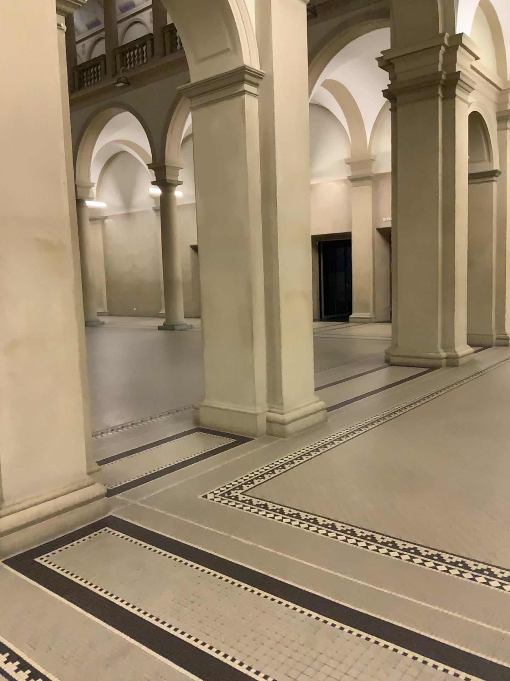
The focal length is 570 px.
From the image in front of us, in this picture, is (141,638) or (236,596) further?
(236,596)

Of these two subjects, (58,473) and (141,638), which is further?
(58,473)

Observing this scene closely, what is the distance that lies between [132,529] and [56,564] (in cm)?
50

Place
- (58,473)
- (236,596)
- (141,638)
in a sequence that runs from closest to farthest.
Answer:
(141,638) → (236,596) → (58,473)

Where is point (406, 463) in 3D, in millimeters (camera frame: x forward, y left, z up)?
(4262, -1149, -977)

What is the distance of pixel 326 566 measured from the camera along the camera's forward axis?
2.81m

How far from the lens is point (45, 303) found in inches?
128

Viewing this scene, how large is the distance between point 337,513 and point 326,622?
1.07 m

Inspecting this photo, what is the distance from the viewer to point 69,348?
11.1ft

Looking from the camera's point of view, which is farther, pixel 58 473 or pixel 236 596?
pixel 58 473

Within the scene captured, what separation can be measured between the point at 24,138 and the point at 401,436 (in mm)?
3671

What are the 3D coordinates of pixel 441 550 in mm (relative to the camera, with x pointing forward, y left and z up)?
(2934, -970, -1127)

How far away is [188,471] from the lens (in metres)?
4.25

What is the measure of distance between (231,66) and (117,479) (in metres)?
3.54

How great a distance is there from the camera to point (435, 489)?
3.74 m

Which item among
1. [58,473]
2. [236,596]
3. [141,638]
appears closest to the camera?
[141,638]

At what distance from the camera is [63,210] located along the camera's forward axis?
10.9ft

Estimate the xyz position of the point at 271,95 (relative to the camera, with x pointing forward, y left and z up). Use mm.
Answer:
(4969, -150, 2080)

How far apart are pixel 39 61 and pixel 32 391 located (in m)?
1.85

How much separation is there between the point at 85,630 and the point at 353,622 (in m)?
1.12

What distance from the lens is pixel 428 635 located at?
2.26 metres

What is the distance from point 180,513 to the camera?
3498 millimetres

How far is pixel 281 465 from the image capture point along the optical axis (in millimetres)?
4309
